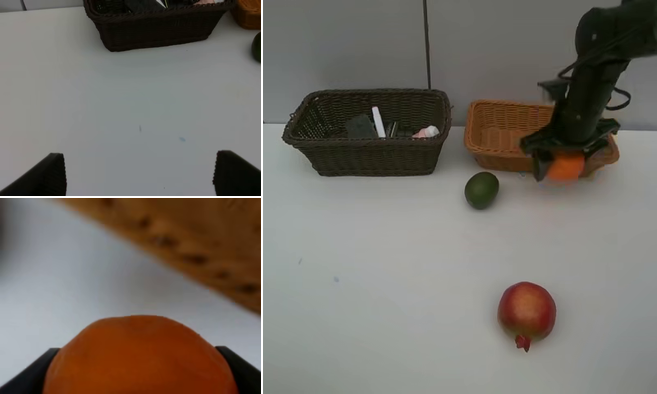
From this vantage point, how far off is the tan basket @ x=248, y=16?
52.8 cm.
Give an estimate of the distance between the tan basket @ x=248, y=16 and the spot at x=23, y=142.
59.4 cm.
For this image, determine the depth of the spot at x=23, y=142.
35.0 cm.
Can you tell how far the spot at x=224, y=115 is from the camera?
38.3 cm.
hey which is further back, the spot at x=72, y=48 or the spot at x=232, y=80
The spot at x=72, y=48.
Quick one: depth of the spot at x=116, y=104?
40.0 cm.
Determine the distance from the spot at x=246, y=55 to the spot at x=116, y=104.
34.2 cm.
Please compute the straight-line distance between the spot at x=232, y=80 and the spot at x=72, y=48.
38.7 cm.
